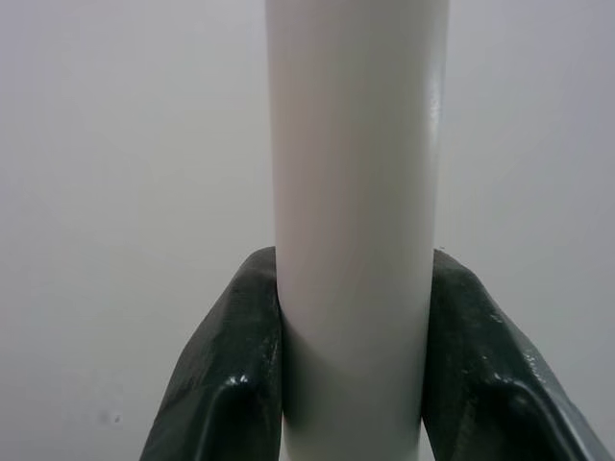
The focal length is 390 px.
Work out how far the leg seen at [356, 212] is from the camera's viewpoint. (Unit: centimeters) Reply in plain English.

The leg seen at [356, 212] is at a depth of 6 centimeters.

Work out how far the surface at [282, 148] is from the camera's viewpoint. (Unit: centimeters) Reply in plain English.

The surface at [282, 148] is at a depth of 6 centimeters.

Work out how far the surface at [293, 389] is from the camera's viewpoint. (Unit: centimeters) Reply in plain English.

The surface at [293, 389] is at a depth of 7 centimeters.

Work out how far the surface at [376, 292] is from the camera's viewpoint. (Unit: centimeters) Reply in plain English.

The surface at [376, 292] is at a depth of 6 centimeters.

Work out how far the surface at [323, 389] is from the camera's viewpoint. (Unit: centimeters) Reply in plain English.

The surface at [323, 389] is at a depth of 7 centimeters.

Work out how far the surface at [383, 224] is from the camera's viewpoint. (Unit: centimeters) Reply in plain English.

The surface at [383, 224] is at a depth of 6 centimeters.

